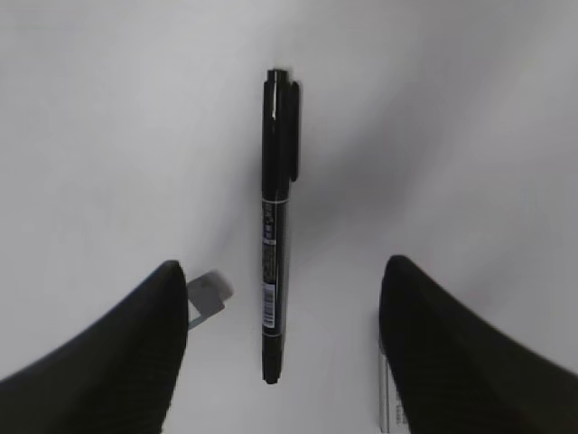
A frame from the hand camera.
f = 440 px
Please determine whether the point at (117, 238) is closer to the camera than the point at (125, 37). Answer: no
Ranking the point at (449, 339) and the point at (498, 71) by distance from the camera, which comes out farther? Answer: the point at (498, 71)
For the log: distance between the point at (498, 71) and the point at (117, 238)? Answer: roughly 16.4 centimetres
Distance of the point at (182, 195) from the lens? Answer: roughly 18.1 centimetres
